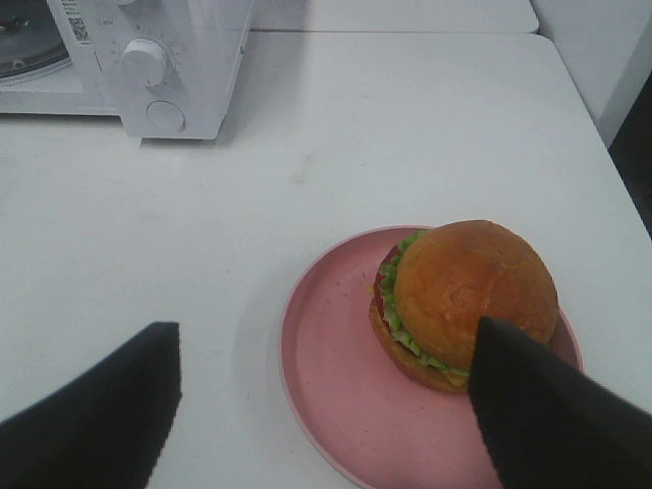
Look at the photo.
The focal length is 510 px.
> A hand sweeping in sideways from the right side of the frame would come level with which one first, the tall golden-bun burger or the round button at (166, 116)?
the tall golden-bun burger
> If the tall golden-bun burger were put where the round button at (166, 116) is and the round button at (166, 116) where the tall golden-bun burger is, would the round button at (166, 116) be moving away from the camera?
no
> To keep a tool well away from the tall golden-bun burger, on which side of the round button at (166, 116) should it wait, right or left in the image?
left
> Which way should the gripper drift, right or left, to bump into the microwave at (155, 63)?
left
